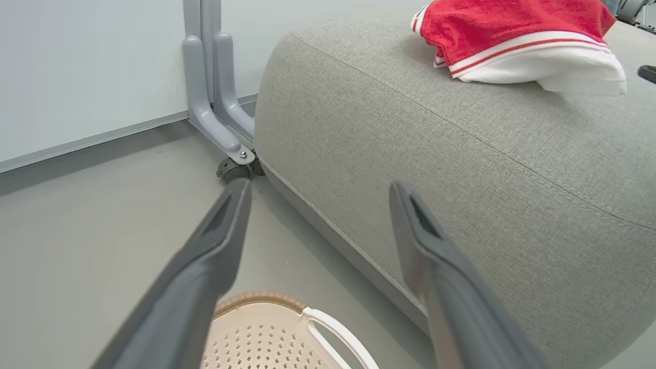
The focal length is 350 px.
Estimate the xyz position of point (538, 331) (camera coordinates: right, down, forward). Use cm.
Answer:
(20.0, 13.9, 33.9)

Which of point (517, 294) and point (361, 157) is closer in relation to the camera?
point (517, 294)

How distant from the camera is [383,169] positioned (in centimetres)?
40.2

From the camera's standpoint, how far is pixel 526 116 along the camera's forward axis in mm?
354

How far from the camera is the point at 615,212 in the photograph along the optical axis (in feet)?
0.978

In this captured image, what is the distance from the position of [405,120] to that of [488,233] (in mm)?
141

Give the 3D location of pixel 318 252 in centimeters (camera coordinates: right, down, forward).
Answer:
(-1.7, 11.7, 60.9)

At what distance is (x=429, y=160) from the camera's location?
36.6 centimetres

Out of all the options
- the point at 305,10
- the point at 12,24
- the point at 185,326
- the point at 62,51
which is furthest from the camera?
the point at 305,10

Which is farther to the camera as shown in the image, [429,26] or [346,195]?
[346,195]

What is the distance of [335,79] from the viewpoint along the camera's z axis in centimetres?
43.4

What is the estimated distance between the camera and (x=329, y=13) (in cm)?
87.1

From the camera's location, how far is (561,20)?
33.9 cm

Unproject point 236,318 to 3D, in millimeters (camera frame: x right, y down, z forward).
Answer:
(-96, 142, 366)

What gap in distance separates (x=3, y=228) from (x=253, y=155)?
0.428m

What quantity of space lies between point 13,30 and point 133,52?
0.172 meters

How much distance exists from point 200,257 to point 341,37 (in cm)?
44.9

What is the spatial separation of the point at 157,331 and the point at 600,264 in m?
0.355

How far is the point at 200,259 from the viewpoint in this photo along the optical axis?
0.240 ft

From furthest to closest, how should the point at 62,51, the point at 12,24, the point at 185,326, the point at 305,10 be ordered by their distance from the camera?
the point at 305,10 > the point at 62,51 > the point at 12,24 > the point at 185,326

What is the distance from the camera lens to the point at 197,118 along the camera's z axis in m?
0.709

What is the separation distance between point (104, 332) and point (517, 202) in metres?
0.516

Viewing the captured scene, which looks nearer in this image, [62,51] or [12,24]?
[12,24]
